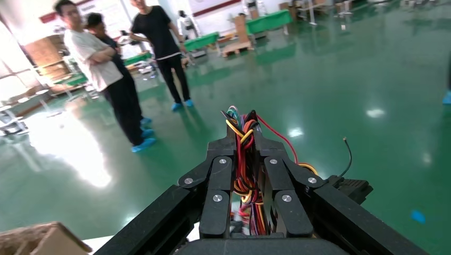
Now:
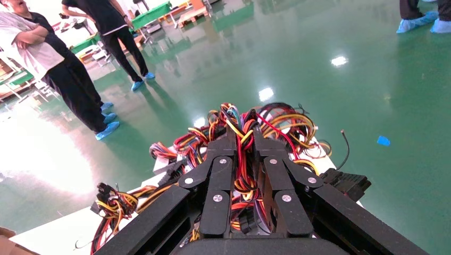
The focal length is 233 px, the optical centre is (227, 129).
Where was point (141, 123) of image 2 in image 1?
[175, 143]
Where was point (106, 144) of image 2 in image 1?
[140, 158]
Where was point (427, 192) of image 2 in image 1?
out of view
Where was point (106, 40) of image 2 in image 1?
[159, 64]
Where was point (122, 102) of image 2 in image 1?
[159, 118]
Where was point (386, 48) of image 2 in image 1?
[430, 113]
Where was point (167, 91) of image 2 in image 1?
[203, 117]
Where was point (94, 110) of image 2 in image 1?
[136, 124]
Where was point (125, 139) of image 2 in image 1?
[158, 157]
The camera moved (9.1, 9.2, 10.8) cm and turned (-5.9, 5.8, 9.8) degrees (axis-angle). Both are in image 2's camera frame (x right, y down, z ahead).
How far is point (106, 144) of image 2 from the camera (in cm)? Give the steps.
Match in image 1: (140, 158)
Lens distortion: small
Corrected for the turn = (140, 158) rotated by (5.9, -5.8, -9.8) degrees = (118, 152)
Parallax in x = 118 − 106 = 12 px
Pixels from centre = 118 − 227 = -109 px
Depth = (focal length × move right − pixels from centre × move ahead) / parallax = (233 × 9.1 − (-109) × 10.8) / 12 = (2120.3 − (-1177.2)) / 12 = 3297.5 / 12 = 274.8 cm
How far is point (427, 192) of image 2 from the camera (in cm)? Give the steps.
Match in image 1: out of view, so can't triangulate
Depth by eye ≈ 106.4 cm
